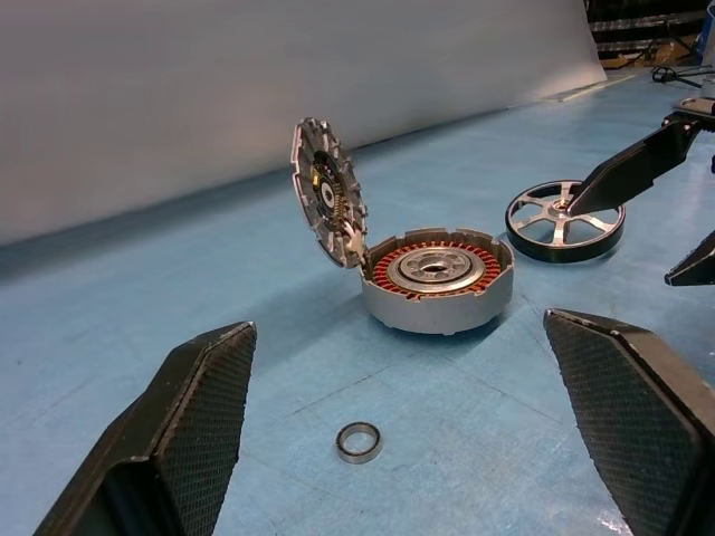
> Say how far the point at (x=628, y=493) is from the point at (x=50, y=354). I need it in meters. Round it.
about 0.32 meters
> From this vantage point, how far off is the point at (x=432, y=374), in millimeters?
about 234 millimeters
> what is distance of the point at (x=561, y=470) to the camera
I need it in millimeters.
about 177 millimeters
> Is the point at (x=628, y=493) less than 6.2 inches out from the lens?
yes
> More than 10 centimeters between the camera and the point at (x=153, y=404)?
no
